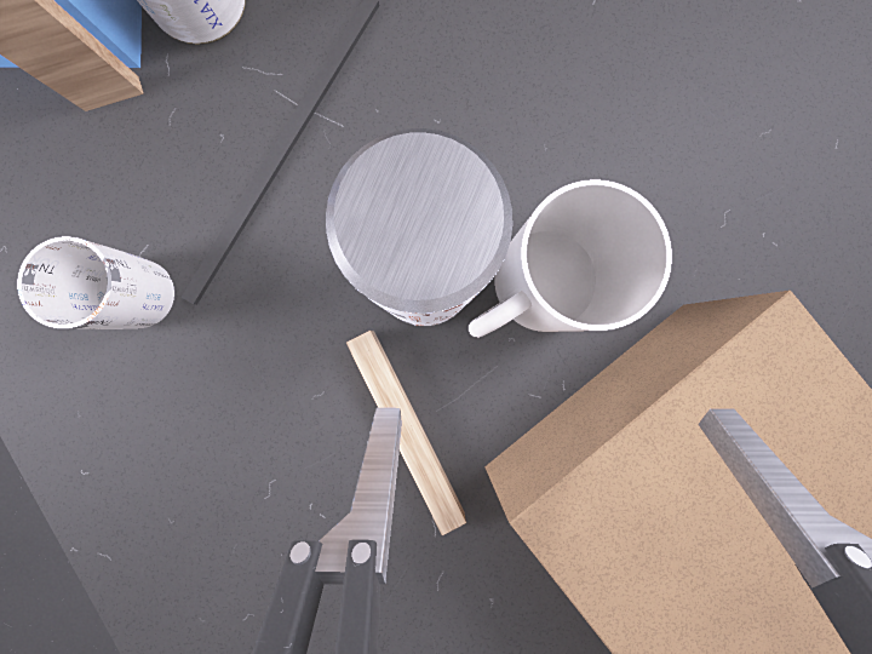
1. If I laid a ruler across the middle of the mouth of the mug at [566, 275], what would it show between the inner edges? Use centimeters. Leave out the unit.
6.9
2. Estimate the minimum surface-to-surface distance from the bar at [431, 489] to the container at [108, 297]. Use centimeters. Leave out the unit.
12.4
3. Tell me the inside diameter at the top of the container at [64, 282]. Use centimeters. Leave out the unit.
4.6
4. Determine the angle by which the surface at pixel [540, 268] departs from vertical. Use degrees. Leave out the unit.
90
